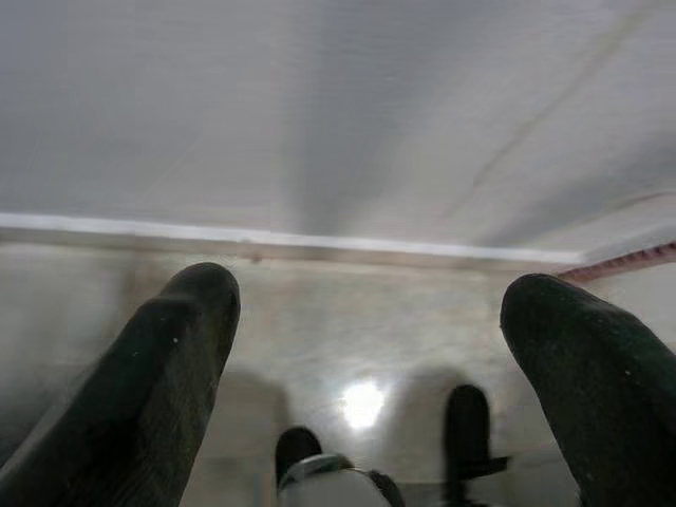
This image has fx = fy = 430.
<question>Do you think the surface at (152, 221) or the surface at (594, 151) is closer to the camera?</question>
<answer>The surface at (594, 151).</answer>
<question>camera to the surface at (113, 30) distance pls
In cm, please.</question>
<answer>20.5 centimeters.</answer>
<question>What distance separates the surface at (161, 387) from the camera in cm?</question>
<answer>6.1 centimeters.</answer>
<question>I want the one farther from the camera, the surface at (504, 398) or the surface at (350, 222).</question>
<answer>The surface at (504, 398).</answer>
